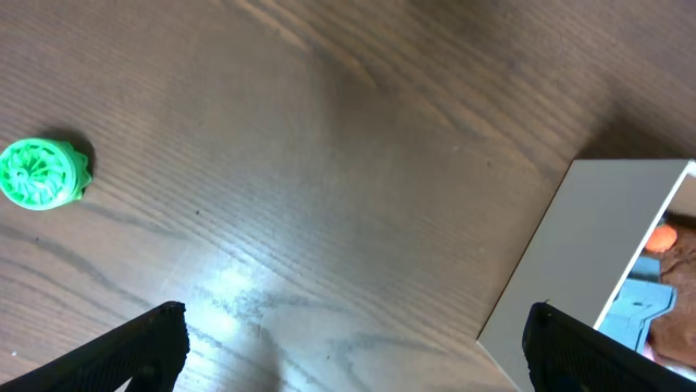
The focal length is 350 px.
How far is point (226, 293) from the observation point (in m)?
0.298

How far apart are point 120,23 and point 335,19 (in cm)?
16.7

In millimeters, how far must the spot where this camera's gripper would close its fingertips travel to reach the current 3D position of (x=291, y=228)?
208

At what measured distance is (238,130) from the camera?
11.26 inches

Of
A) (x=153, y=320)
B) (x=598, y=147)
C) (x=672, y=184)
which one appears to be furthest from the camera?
(x=598, y=147)

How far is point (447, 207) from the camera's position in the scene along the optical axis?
30.7cm

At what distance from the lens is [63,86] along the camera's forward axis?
10.68 inches

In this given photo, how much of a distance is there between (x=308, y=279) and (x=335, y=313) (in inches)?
1.53

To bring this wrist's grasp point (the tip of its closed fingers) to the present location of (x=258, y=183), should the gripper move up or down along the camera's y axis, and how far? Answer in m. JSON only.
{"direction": "up", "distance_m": 0.045}

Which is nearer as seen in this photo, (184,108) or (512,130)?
(184,108)

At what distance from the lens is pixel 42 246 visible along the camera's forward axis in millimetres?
282

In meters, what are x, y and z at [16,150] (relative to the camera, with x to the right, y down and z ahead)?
(-0.240, -0.033, 0.251)

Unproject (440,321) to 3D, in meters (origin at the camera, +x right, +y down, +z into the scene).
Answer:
(0.081, 0.113, 0.318)

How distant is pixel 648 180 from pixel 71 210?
0.426 meters

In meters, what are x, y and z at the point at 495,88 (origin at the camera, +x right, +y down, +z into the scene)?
(0.124, -0.092, 0.300)

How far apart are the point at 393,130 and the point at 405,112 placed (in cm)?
1.8

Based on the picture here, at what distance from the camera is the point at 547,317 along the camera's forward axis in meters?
0.087

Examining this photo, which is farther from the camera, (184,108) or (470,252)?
(470,252)

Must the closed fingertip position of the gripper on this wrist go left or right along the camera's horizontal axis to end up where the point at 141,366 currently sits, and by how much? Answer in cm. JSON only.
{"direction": "left", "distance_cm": 4.6}

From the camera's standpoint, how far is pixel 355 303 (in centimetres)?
30.9

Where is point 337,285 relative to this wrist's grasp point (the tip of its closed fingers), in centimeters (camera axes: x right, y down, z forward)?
(-1.0, 4.3, 21.1)

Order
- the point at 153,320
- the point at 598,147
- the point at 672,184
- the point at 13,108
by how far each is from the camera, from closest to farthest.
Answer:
the point at 153,320 < the point at 672,184 < the point at 13,108 < the point at 598,147

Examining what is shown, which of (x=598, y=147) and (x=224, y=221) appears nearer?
(x=224, y=221)

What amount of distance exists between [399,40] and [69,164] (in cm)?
27.0

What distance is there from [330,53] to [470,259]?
213 mm

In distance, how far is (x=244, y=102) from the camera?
0.284 meters

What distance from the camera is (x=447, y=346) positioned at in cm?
32.1
